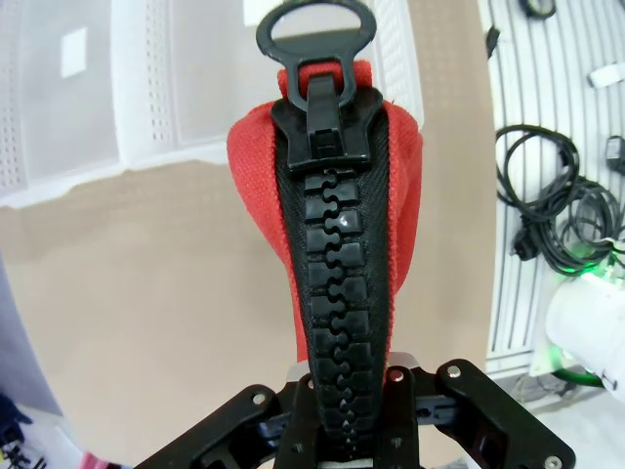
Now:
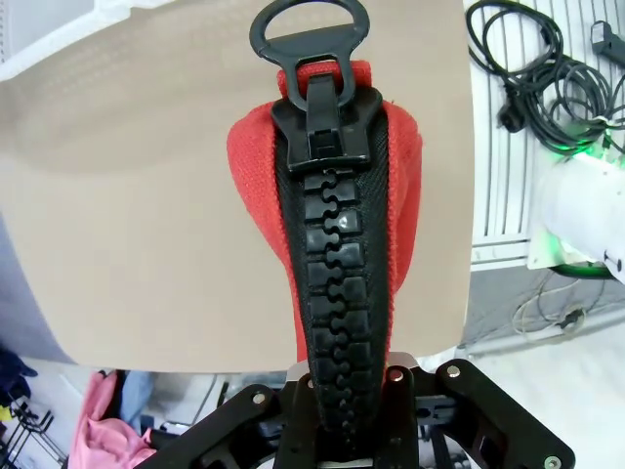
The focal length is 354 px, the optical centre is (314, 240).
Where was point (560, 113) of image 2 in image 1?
[569, 235]
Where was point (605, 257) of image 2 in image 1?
[603, 376]
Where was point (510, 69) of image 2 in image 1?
[527, 198]
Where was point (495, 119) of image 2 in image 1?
[509, 246]
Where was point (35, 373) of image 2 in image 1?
[30, 421]
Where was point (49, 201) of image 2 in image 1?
[72, 321]
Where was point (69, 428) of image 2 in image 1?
out of view
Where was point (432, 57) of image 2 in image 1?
[462, 222]
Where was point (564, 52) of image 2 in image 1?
[580, 172]
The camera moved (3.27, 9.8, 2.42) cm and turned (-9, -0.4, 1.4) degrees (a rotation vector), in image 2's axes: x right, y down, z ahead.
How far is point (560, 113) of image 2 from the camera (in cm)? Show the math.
Same point in image 1: (569, 235)
Lens distortion: too large to triangulate
Depth by eye ≈ 39.9 cm
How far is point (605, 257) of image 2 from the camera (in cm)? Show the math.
Same point in image 1: (603, 376)
Lens distortion: too large to triangulate
Depth by eye ≈ 32.7 cm
